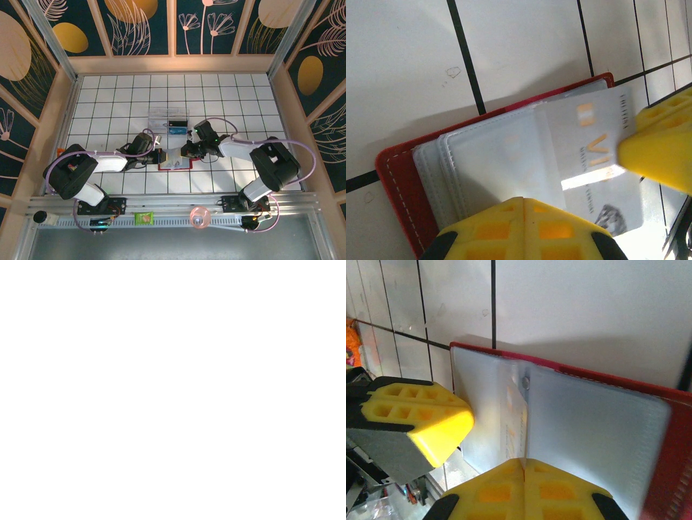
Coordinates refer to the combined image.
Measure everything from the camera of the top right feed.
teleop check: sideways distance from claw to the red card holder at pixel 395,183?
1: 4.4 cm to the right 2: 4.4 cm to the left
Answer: 2
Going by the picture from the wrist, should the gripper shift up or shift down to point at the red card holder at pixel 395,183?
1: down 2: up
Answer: 2
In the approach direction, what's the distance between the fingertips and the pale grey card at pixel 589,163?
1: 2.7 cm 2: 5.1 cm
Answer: 1
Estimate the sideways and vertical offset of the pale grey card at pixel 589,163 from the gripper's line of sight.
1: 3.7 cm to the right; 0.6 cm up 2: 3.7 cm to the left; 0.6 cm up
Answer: 1
